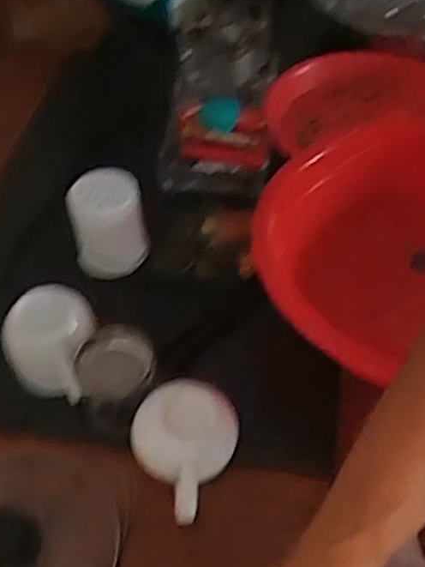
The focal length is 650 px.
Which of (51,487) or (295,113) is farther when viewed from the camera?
(295,113)

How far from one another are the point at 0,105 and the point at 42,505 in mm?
661

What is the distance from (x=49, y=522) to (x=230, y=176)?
39.9 cm

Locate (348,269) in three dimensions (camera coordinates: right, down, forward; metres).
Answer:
(0.130, -0.013, 0.615)

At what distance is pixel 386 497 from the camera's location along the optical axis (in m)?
0.326

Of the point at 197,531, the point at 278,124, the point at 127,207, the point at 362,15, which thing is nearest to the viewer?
the point at 197,531

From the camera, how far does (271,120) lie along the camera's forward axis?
75.6 cm

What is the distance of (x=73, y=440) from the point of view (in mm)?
530

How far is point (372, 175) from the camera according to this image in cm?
63.8

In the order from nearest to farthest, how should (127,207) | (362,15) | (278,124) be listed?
(127,207), (278,124), (362,15)

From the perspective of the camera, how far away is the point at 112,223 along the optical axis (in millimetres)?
609

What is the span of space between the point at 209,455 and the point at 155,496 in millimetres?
55

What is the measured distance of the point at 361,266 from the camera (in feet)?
2.032

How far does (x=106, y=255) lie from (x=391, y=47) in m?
0.501

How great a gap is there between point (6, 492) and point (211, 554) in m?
0.164

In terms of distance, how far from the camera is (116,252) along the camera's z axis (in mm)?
635

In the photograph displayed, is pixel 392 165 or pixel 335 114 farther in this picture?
pixel 335 114

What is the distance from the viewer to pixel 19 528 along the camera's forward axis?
1.496 ft

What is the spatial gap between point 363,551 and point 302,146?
1.819 feet

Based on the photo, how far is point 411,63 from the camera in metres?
0.857

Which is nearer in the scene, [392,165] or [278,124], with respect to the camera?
[392,165]

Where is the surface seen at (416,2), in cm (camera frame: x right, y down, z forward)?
(26.9, -37.0, 87.0)

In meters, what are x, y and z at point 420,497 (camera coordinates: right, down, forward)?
(0.113, 0.117, 0.339)
